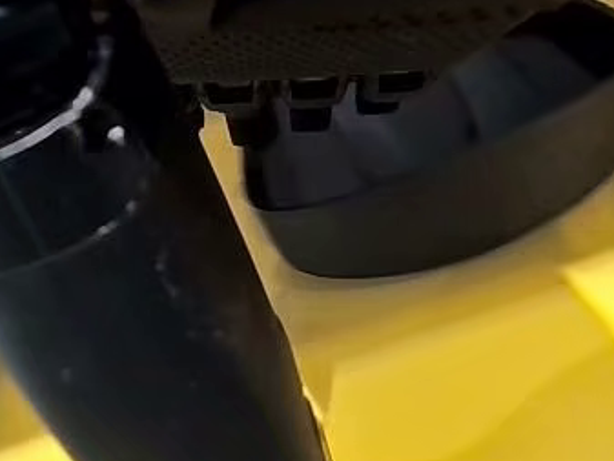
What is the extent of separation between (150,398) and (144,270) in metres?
0.016

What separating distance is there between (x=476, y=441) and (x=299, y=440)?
74 millimetres

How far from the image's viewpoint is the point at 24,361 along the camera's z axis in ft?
0.200

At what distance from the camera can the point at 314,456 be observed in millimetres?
84

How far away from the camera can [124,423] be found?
6.3 cm

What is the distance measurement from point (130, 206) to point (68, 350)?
18 millimetres

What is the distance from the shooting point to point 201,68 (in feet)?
0.252

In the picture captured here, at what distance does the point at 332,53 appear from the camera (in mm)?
73

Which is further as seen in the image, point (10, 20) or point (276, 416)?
point (276, 416)

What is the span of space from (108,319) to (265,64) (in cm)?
3.9

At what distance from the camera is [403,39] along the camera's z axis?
0.070m

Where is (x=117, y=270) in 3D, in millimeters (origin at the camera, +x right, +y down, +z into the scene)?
(-21, 4, 59)

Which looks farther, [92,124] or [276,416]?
[276,416]

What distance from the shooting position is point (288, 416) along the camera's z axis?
0.079 meters

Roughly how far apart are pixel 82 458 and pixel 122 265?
28mm

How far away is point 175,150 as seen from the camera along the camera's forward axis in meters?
0.063

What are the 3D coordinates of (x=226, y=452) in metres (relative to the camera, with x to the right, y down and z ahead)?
(-0.010, 0.029, 0.069)

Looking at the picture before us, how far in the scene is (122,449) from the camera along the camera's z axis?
2.53 inches

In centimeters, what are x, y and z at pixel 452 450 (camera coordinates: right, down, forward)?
(3.6, 5.5, 13.6)
